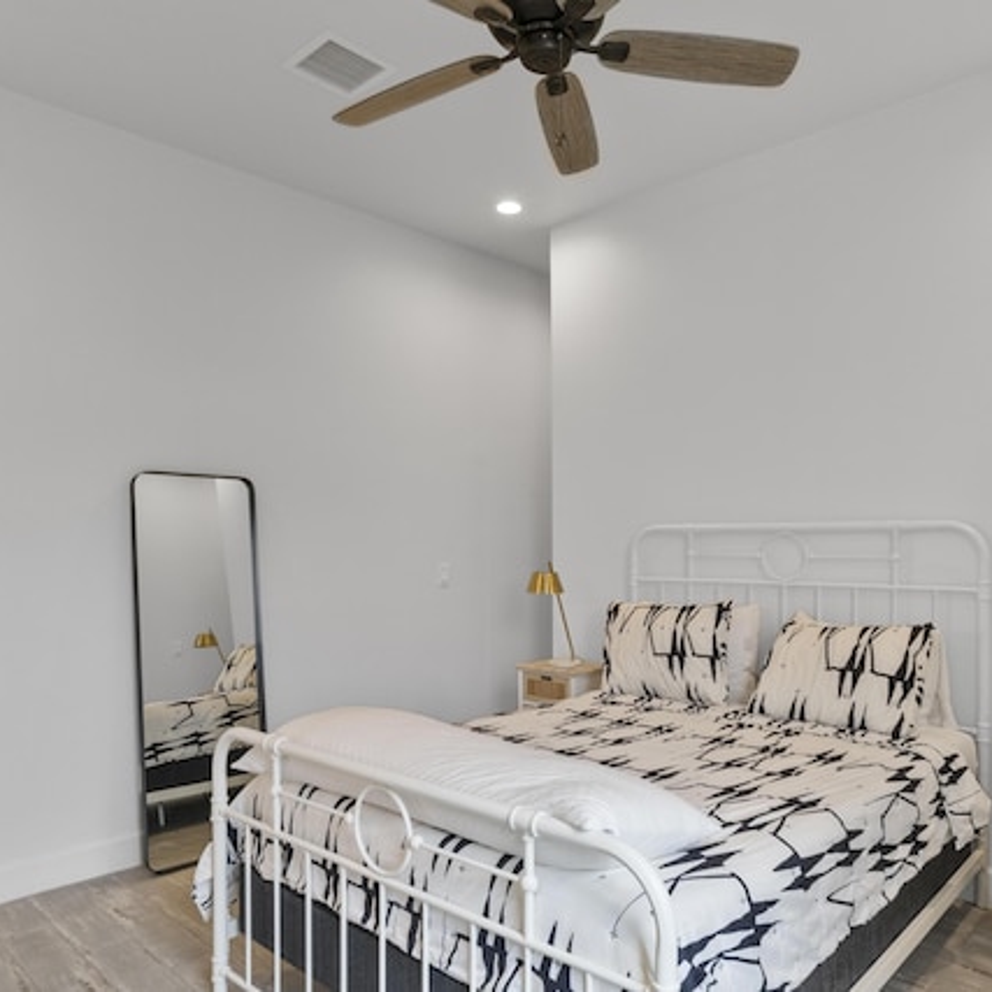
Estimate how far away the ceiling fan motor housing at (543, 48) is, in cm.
179.6
